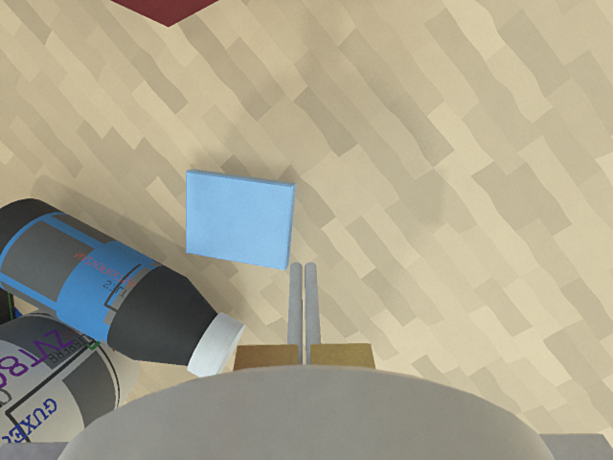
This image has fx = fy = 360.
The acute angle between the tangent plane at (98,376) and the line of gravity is 4°.
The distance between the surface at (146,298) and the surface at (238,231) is 0.049 m.
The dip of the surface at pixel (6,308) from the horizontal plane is 90°.
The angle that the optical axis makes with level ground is 70°.
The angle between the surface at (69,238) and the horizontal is 71°.
